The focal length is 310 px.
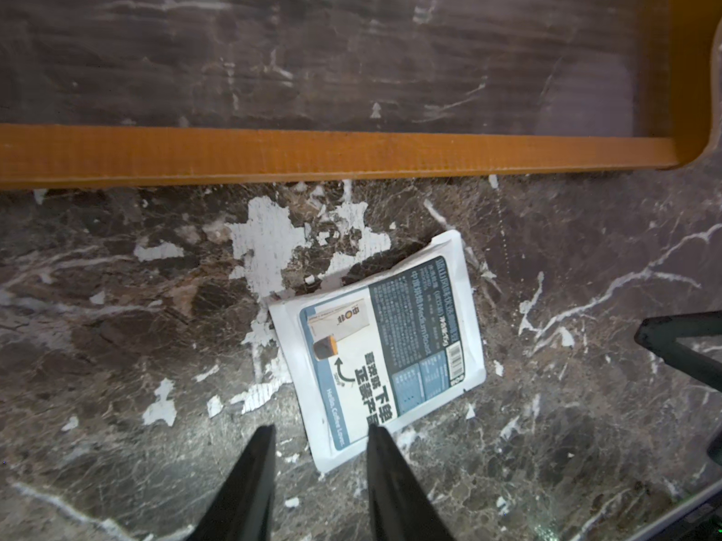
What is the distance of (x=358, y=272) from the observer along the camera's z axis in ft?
0.581

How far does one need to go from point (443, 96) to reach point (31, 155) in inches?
8.07

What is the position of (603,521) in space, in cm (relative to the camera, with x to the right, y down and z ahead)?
(20.3, 20.0, 29.0)

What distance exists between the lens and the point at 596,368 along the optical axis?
0.278m

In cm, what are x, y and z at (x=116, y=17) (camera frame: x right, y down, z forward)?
(-10.6, -10.3, 12.0)

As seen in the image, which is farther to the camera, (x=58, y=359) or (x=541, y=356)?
(x=541, y=356)

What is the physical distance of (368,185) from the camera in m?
0.179

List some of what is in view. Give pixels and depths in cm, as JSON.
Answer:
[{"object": "grey-blue pouch", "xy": [387, 338], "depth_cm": 18.2}]

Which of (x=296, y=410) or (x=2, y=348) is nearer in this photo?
(x=2, y=348)

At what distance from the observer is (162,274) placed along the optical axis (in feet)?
0.434

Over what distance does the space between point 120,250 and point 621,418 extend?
393 millimetres

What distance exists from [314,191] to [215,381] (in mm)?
105

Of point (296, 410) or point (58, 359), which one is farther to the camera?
point (296, 410)

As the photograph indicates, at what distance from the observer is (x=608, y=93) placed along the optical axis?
0.871 ft

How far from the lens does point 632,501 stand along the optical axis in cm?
30.8

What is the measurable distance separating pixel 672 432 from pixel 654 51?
0.316 m

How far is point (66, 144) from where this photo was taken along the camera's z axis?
0.097 meters

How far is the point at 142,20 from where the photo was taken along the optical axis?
0.124m
